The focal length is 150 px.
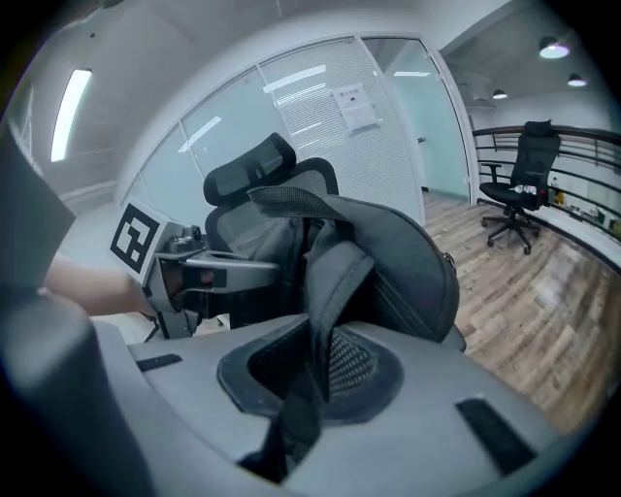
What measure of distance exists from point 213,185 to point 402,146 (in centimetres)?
167.0

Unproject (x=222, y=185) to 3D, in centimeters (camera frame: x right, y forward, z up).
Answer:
(-32.7, 45.4, 21.5)

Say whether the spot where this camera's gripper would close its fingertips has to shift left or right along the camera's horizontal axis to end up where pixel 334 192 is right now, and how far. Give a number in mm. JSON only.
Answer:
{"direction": "right", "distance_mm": 74}

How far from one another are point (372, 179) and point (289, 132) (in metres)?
0.926

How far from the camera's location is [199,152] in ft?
3.949

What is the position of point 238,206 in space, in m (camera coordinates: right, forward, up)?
(-0.286, 0.508, 0.150)

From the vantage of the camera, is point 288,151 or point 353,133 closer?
point 288,151

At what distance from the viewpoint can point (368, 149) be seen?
122.9 cm

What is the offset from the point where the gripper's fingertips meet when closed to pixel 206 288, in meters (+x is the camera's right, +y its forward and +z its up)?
(-0.096, 0.012, 0.012)

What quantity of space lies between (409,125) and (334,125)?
65.21 inches

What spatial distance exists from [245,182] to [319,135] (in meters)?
1.120

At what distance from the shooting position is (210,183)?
431 millimetres

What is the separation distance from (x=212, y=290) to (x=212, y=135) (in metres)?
1.852

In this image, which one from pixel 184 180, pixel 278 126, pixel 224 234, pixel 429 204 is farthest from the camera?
pixel 429 204

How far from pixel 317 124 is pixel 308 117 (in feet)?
0.377

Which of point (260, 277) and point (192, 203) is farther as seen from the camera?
point (192, 203)

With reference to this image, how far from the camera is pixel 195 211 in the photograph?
1.477 m

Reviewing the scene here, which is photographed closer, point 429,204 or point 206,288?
point 206,288

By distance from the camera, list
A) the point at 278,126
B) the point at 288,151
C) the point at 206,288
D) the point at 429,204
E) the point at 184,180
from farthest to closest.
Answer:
the point at 429,204 → the point at 184,180 → the point at 278,126 → the point at 288,151 → the point at 206,288

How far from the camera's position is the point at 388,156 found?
125.0 cm

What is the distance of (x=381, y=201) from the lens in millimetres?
1436

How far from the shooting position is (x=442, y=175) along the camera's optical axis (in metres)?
1.701

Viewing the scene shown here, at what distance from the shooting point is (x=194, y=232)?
0.144 metres

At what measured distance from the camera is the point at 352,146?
122.3cm

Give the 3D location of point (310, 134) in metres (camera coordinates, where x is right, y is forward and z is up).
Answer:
(-0.038, 1.185, 1.051)

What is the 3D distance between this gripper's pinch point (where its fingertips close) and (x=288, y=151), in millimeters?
463
